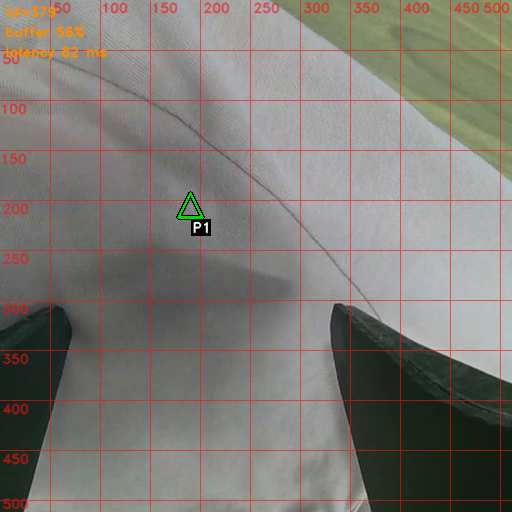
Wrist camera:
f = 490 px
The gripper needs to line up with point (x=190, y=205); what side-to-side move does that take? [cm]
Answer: left: 0.2 cm
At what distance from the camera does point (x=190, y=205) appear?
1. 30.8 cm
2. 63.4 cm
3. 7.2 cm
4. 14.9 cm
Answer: 4.
